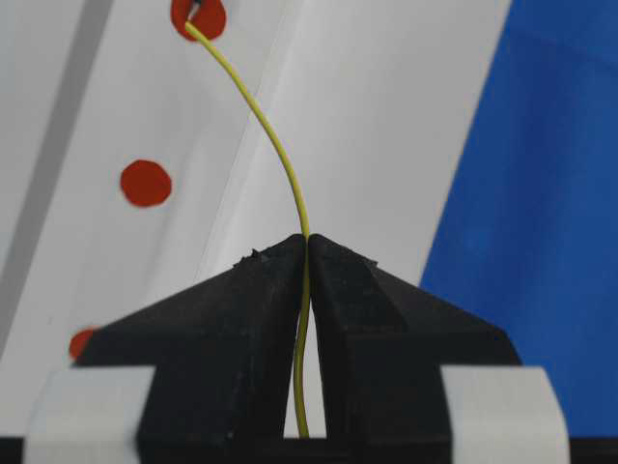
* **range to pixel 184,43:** 207 mm
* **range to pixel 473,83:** 241 mm
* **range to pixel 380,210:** 241 mm
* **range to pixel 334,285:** 107 mm
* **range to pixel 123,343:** 74 mm
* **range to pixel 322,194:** 236 mm
